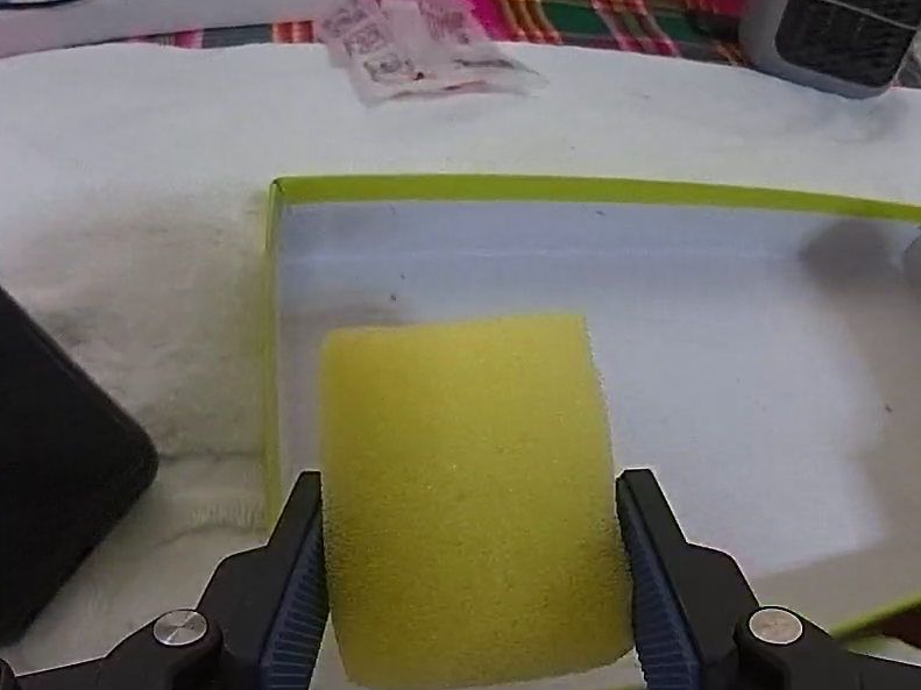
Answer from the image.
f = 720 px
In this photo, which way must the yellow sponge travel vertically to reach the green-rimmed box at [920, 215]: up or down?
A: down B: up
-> B
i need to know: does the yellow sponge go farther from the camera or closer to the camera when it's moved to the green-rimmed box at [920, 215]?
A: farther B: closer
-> A
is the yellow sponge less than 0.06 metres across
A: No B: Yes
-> B
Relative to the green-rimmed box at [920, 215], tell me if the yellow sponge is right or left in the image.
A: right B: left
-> B
